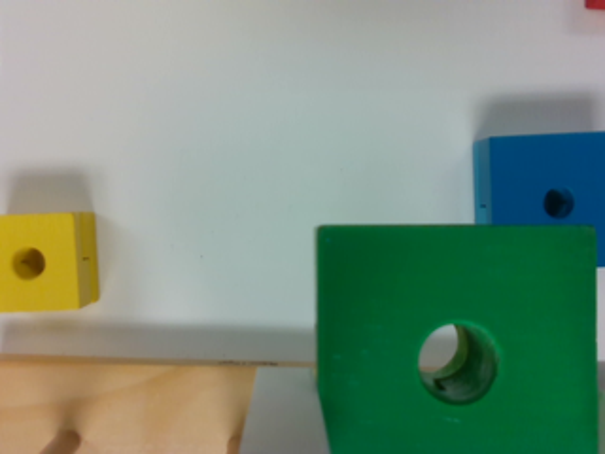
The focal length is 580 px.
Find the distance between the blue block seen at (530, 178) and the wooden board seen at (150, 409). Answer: ~226 millimetres
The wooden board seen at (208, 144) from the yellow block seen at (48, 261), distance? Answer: ~100 millimetres
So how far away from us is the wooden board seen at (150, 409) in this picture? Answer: ~303 millimetres
